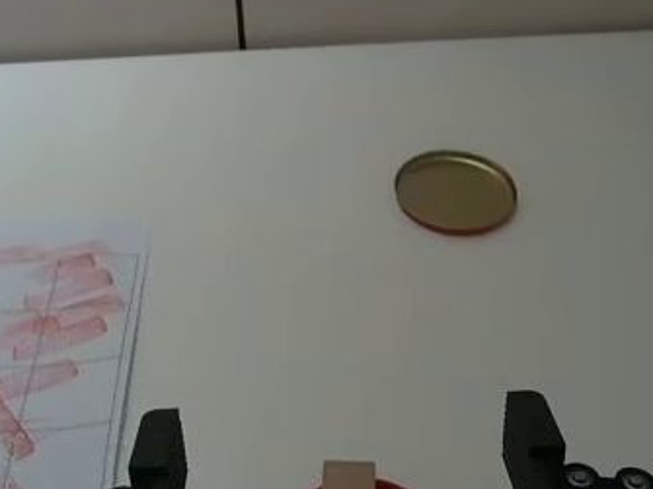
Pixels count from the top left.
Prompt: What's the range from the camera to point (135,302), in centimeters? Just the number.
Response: 36.4

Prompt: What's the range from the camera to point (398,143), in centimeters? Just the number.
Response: 45.3

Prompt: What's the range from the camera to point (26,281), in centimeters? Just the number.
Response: 37.2

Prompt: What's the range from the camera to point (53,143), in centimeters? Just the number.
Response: 44.9

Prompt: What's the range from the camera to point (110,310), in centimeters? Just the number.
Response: 36.0

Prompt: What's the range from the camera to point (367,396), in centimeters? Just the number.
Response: 33.0

